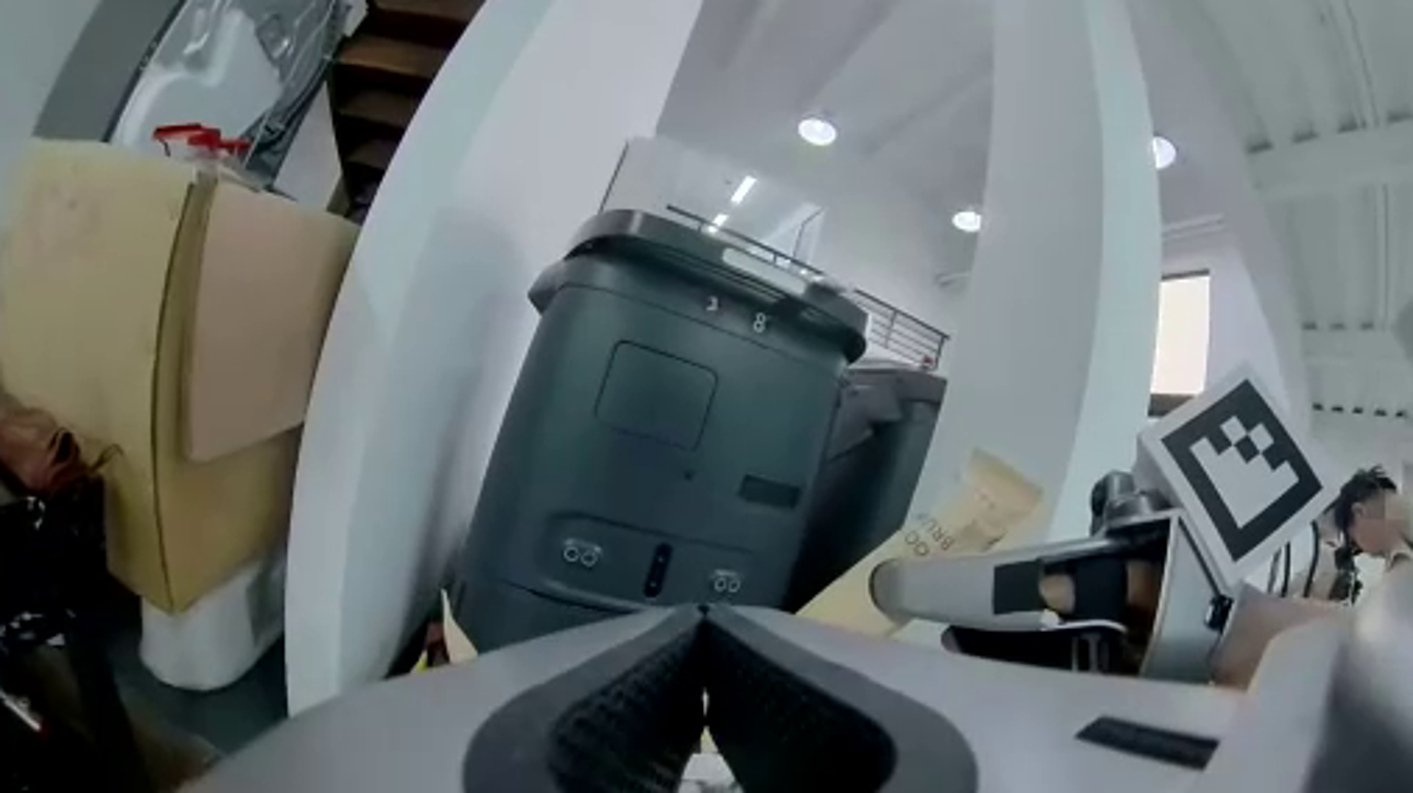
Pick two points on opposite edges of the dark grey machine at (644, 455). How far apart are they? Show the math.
Physical size ≈ 50.3 cm
Edges: (508, 413), (809, 508)
Size in pixels = sqrt((809 - 508)^2 + (508 - 413)^2) = 316 px
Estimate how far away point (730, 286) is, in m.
0.601
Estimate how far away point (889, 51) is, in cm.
383.3
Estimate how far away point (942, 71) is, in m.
3.824
